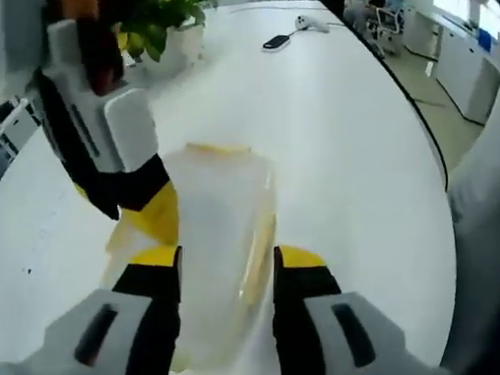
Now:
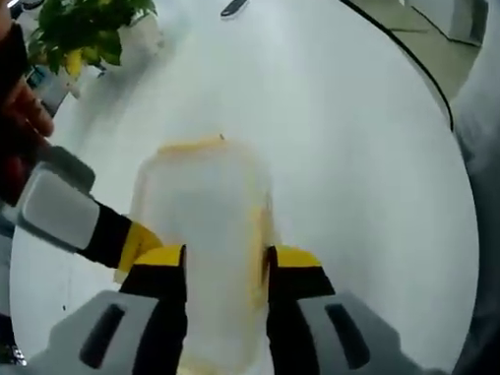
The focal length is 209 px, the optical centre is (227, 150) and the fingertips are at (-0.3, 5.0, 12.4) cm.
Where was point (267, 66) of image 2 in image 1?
[296, 102]
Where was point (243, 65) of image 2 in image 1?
[275, 96]
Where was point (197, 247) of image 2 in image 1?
[194, 249]
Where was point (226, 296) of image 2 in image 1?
[216, 300]
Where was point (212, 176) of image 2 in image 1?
[229, 182]
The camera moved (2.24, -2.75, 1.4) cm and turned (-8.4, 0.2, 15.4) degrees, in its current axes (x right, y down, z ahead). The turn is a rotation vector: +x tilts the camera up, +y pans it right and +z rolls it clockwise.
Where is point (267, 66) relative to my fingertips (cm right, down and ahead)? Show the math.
Match in image 1: (296, 102)
Lens distortion: small
Corrected for the turn = (296, 102) rotated by (8.4, -0.2, -15.4) degrees = (279, 51)
Parallax in y = 51 - 66 = -15 px
Pixels from centre = 51 - 150 = -99 px
Depth = (focal length · move down - pixels from centre · move ahead) / parallax = (209 · (-2.75) - (-99) · 1.4) / (-15) = (-574.75 - (-138.6)) / (-15) = -436.15 / (-15) = 29.1 cm
Right of the camera ≈ 5.9 cm
Down from the camera ≈ -12.7 cm
Offset = (right, down, depth) - fingertips = (5.9, -12.7, 29.1) - (-0.3, 5.0, 12.4) = (6.2, -17.7, 16.7) cm
Would the fingertips close on that exact spot? no
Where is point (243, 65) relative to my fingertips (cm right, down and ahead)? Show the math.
Match in image 1: (275, 96)
Lens distortion: too large to triangulate
Depth ≈ 31.1 cm
Right of the camera ≈ 2.5 cm
Down from the camera ≈ -13.6 cm
Offset = (right, down, depth) - fingertips = (2.5, -13.6, 31.1) - (-0.3, 5.0, 12.4) = (2.8, -18.6, 18.7) cm
Would the fingertips close on that exact spot? no
